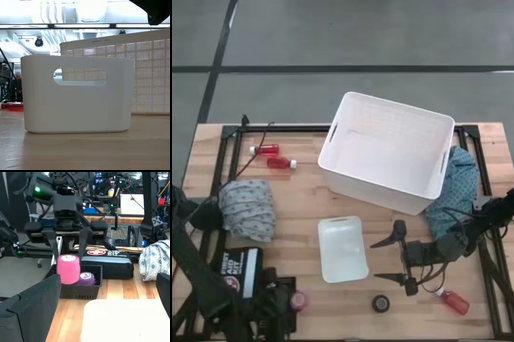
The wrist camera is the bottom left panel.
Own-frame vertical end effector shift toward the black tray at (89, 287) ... Down
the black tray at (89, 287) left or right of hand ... Left
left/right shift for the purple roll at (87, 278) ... Left by 4.0 cm
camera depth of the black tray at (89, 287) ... 38.1 cm
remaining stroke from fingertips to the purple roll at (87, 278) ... 26.1 cm
